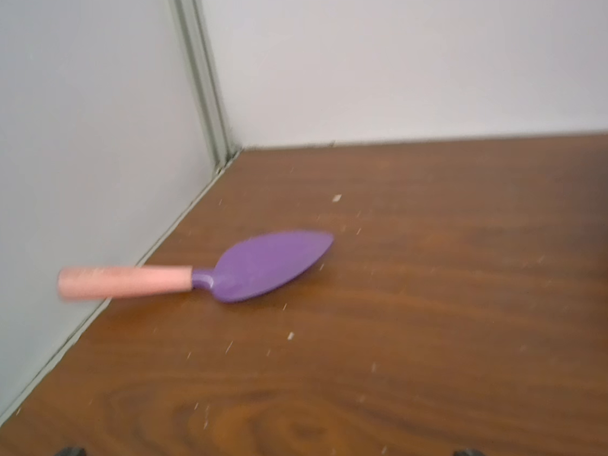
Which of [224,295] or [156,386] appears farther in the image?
[224,295]

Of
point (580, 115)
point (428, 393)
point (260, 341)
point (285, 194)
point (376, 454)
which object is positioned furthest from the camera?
point (580, 115)

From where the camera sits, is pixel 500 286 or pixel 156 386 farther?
pixel 500 286

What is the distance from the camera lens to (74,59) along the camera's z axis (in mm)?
326

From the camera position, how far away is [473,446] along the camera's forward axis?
18.0cm

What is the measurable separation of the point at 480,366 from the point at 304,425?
104mm

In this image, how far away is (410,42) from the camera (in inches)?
18.19

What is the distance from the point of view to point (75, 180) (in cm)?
32.3

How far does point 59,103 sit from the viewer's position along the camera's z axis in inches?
12.20

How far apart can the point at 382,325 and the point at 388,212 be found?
5.15 inches

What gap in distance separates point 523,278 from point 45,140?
1.274ft

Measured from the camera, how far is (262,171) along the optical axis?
45.9cm

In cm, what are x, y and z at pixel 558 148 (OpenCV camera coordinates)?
(26.4, -7.8, 41.6)

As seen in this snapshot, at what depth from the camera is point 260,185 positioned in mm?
427

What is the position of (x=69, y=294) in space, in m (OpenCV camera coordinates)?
(-0.177, 0.047, 0.256)

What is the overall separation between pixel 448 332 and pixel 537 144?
29.1cm

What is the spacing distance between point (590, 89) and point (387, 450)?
45.8 centimetres

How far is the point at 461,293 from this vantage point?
26.0 centimetres

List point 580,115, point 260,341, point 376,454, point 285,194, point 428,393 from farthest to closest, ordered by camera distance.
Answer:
point 580,115 > point 285,194 > point 260,341 > point 428,393 > point 376,454

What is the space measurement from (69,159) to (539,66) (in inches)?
20.07

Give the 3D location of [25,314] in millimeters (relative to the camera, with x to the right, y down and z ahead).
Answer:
(-220, 64, 264)

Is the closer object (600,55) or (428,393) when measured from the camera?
(428,393)

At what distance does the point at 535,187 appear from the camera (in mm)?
359
